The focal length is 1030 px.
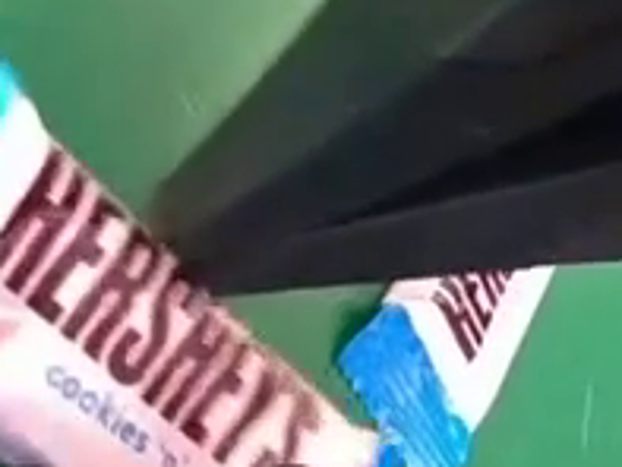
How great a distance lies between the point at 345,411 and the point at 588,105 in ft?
0.221

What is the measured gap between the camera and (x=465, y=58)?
0.274 feet

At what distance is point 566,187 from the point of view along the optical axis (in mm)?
90

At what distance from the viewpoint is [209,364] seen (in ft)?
0.362

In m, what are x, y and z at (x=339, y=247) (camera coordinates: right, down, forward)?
(0.002, 0.001, 0.097)

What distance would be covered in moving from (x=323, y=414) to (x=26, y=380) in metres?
0.044

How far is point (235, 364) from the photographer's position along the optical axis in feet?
0.372

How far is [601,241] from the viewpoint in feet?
0.316

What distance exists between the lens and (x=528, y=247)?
97mm

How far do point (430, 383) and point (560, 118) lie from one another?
7.4cm

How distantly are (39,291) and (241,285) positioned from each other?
0.022 m

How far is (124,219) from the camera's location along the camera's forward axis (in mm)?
102

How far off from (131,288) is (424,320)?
0.207ft

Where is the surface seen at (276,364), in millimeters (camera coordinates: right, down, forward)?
(-4, 15, 119)

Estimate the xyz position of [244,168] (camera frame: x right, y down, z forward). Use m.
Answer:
(-0.006, -0.006, 0.094)

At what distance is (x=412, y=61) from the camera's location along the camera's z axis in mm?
85

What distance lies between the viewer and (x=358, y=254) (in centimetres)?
9.8
